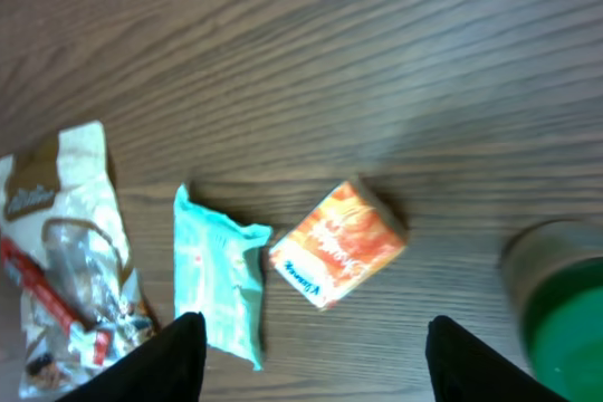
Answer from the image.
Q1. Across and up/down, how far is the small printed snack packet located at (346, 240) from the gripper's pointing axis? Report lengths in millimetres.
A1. The gripper should go 16 millimetres right and 40 millimetres down.

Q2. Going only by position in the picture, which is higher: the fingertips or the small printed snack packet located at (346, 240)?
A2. In the picture, the small printed snack packet located at (346, 240) appears higher than the fingertips.

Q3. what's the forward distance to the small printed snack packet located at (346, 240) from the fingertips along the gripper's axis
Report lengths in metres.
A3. I'd say 0.114 metres.

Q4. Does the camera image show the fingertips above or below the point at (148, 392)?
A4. In the camera image, the fingertips are above the point at (148, 392).

